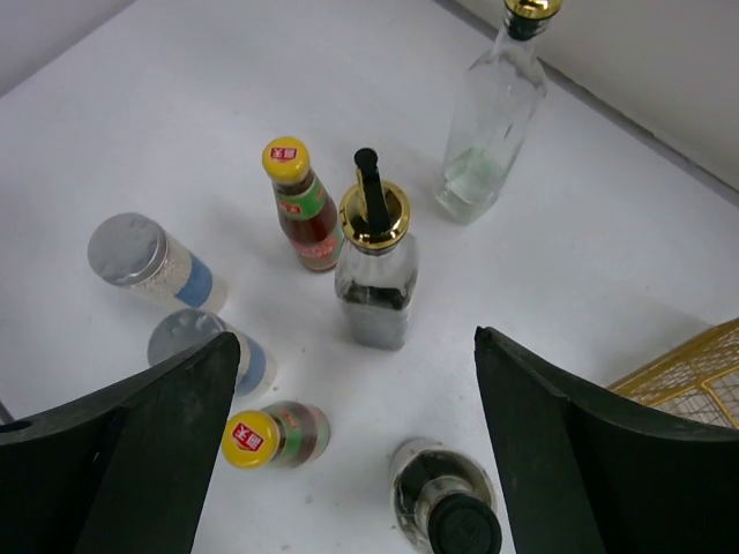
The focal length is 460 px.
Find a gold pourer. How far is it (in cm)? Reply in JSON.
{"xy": [375, 208], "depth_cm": 19.9}
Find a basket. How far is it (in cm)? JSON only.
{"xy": [691, 383], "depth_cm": 41.9}
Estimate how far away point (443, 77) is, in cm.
56.6
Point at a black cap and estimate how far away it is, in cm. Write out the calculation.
Pixel: (463, 524)
Endpoints: (428, 523), (499, 523)
Apparent span = 499 - 428 = 71 px
Actual span ≈ 3.0 cm
Distance from the camera = focal length * actual span / apparent span = 460 * 3.0 / 71 = 19.4 cm
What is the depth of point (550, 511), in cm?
8.8
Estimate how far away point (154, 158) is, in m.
0.547
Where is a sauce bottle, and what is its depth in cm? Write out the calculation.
Pixel: (306, 208)
Endpoints: (278, 216), (326, 192)
Apparent span = sqrt((326 - 278)^2 + (216 - 192)^2) = 54 px
Actual span ≈ 4.5 cm
Distance from the camera = focal length * actual span / apparent span = 460 * 4.5 / 54 = 38.3 cm
